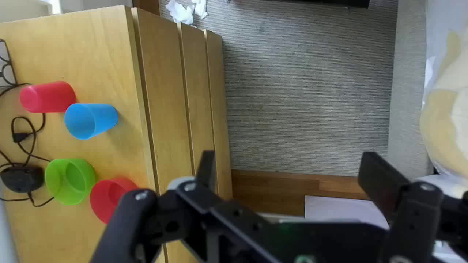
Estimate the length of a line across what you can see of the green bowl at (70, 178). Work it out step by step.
Actual span ≈ 12.4 cm
Opposite edges: (45, 181), (95, 181)
Span in the image = 95 − 45 = 50 px
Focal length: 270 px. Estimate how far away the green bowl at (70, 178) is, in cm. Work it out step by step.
Depth = focal length × actual span / span in the image = 270 × 12.4 / 50 = 67.0 cm
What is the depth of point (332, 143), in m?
1.282
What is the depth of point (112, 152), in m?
0.654
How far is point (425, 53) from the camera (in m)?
0.759
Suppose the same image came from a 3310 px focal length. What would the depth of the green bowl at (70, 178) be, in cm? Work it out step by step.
Depth = focal length × actual span / span in the image = 3310 × 12.4 / 50 = 820.9 cm
